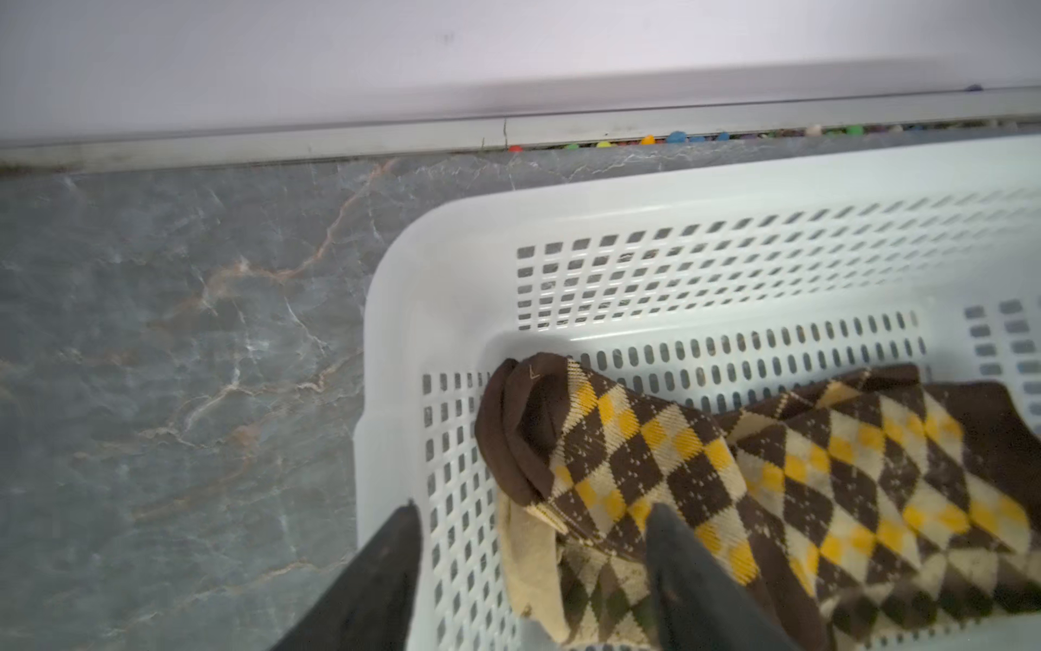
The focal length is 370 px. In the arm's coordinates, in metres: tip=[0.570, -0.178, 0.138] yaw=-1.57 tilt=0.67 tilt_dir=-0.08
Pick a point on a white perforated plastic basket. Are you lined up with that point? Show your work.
White perforated plastic basket: pixel (728, 283)
Spot straight below the gripper: (515, 478)
Offset right in the picture ≈ 0.110 m
Offset up in the picture ≈ 0.086 m
Picture right, in the arm's axes = (cos(yaw), sin(yaw)) = (cos(-1.57), sin(-1.57)) = (0.001, -1.000)
Picture up, in the arm's axes = (-sin(yaw), cos(yaw)) = (1.000, 0.001)
Move = offset right × picture right + offset up × picture up = 0.110 × (0.001, -1.000) + 0.086 × (1.000, 0.001) = (0.086, -0.110) m
New position = tip + move = (0.570, -0.178) + (0.086, -0.110) = (0.656, -0.288) m
Length of the move = √(0.086² + (-0.110)²) = 0.140 m
Lined up (within 0.02 m)? 0.140 ≥ 0.02, so no
